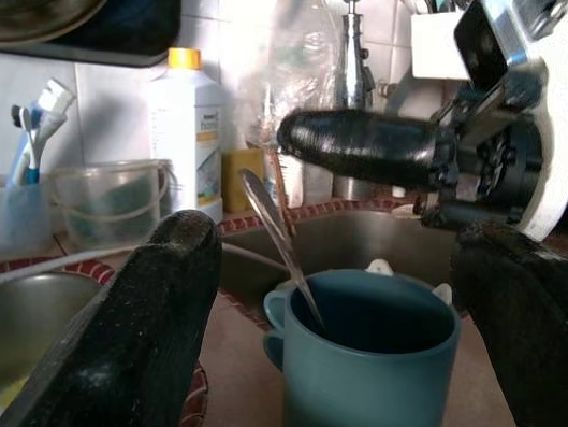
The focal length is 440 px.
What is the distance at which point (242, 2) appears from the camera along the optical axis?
0.61m

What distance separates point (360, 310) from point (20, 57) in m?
0.46

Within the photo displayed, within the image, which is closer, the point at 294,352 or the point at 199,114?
the point at 294,352

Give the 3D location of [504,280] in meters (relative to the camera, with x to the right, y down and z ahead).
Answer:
(0.041, 0.012, 0.079)

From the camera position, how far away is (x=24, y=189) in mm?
456

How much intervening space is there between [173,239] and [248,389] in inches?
9.14

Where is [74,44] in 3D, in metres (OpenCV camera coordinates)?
(-0.227, -0.184, 0.476)

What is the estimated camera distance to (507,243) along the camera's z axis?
0.08 metres

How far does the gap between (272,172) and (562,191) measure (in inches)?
21.14

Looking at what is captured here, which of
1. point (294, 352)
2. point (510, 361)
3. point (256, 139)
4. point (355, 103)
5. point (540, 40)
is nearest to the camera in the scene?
point (510, 361)

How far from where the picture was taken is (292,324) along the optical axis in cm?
20.1

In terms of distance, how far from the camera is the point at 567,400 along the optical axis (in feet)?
0.20

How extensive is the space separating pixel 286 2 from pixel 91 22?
25.2cm

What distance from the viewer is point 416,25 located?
67.0 cm

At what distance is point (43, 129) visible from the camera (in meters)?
0.44

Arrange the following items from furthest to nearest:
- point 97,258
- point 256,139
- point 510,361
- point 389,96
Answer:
1. point 389,96
2. point 256,139
3. point 97,258
4. point 510,361

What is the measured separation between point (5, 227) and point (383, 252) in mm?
538

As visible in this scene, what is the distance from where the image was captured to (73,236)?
1.543 ft

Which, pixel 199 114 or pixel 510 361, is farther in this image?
pixel 199 114

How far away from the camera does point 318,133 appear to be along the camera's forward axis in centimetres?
16.8

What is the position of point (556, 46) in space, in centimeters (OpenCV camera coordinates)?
(10.3, -6.3, 15.5)

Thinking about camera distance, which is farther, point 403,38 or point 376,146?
point 403,38

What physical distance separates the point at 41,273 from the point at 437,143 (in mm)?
436
